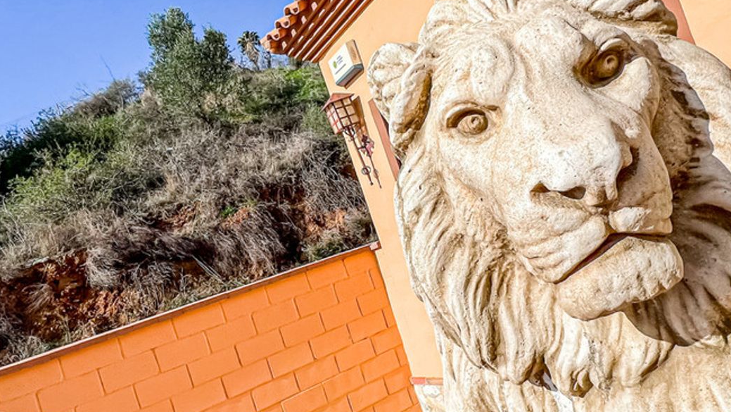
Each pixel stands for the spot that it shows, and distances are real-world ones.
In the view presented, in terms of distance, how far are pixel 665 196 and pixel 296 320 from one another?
4.34 meters

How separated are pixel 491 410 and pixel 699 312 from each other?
0.44 m

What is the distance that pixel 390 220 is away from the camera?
523cm

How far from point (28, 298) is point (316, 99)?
7581 mm

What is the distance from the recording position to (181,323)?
14.6 feet

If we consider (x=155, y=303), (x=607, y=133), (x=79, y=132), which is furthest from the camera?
(x=79, y=132)

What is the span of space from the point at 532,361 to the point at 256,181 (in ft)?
30.6

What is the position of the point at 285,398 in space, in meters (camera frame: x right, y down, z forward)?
(-0.64, 1.56, 4.74)

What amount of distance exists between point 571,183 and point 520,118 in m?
0.14

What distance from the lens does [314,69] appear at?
52.6ft

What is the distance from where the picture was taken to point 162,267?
8.27 meters

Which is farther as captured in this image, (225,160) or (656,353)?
(225,160)

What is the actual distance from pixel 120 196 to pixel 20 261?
7.76 feet

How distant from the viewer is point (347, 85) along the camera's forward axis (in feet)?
17.4

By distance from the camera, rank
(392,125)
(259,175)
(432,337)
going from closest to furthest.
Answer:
(392,125), (432,337), (259,175)

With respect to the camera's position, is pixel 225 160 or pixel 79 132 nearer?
pixel 225 160

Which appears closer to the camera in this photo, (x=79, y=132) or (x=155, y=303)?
(x=155, y=303)

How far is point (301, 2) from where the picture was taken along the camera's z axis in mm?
4906

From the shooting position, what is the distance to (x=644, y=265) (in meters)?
0.82

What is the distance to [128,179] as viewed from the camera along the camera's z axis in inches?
422

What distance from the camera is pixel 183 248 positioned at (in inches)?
341

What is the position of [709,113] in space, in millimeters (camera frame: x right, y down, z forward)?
(585, -157, 970)

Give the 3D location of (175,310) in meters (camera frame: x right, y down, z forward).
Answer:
(-1.41, 0.79, 4.41)
